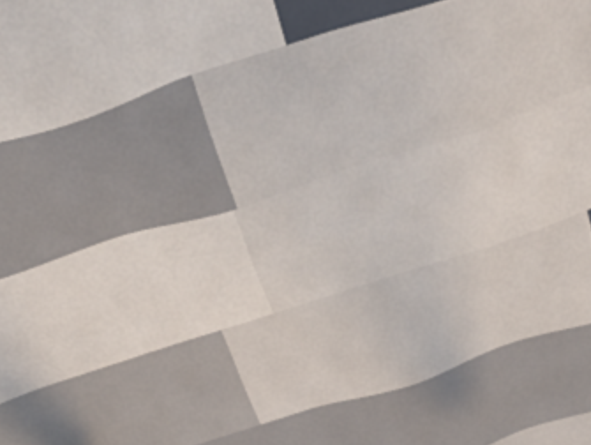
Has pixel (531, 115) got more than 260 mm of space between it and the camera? No.
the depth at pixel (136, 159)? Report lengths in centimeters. 10.1 cm.
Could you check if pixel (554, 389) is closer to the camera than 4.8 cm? No.
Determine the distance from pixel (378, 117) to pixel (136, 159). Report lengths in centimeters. 4.7 cm.
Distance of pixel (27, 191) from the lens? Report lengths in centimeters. 10.0 cm.
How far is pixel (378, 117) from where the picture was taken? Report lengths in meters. 0.104 m.
